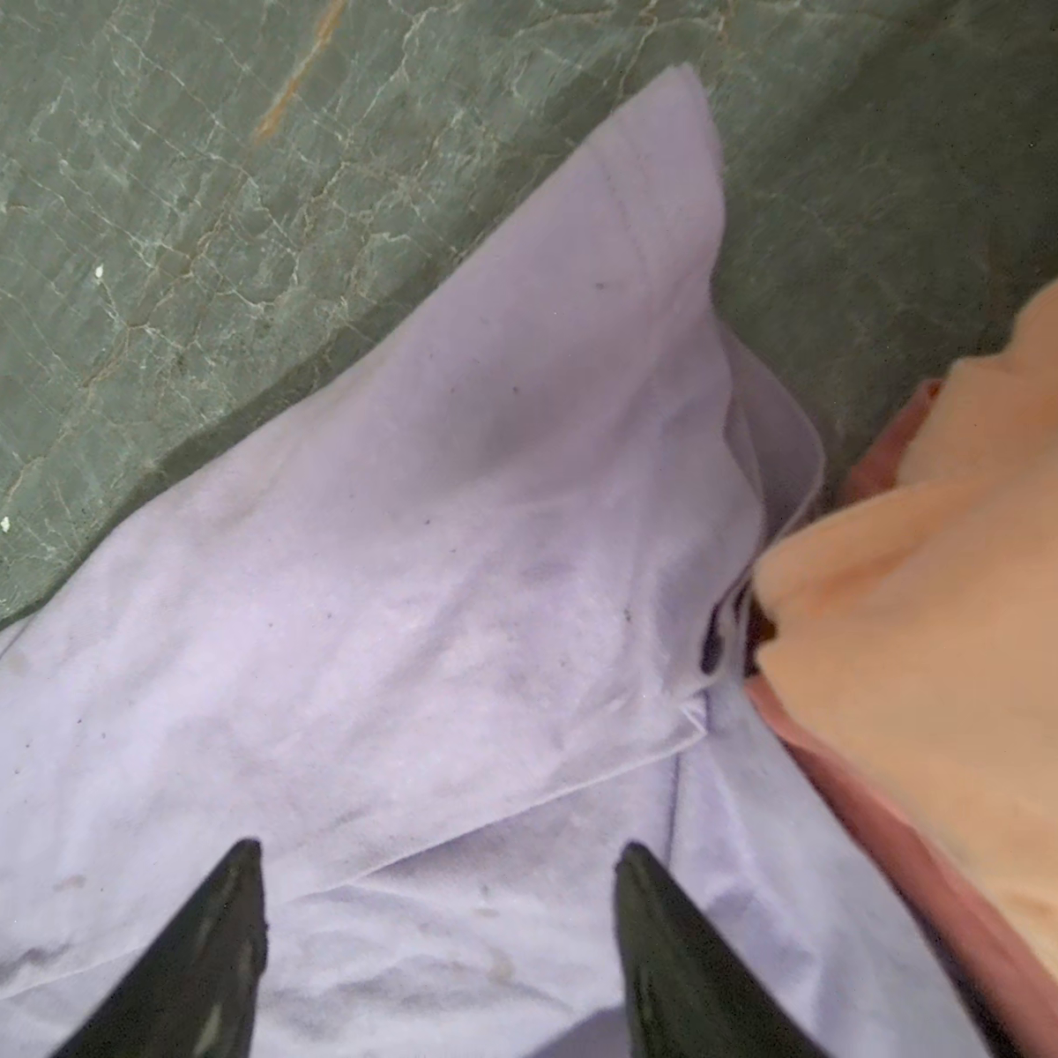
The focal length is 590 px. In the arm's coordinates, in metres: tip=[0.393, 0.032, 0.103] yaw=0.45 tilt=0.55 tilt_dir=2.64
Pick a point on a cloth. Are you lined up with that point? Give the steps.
Cloth: at (1039, 689)
Going straight down, the gripper lands at: (534, 703)
Gap right in the image ≈ 0.079 m
Gap up in the image ≈ 0.032 m
Image right, in the arm's axes = (cos(yaw), sin(yaw)) = (cos(0.45), sin(0.45)) = (0.900, 0.435)
Image up, in the arm's axes = (-sin(yaw), cos(yaw)) = (-0.435, 0.900)
Move = gap right · image right + gap up · image up = 0.079 · (0.900, 0.435) + 0.032 · (-0.435, 0.900) = (0.057, 0.063) m
Target = tip + move = (0.393, 0.032) + (0.057, 0.063) = (0.450, 0.095) m
Length of the move = √(0.057² + 0.063²) = 0.085 m
Lined up (within 0.02 m)? 0.085 ≥ 0.02, so no
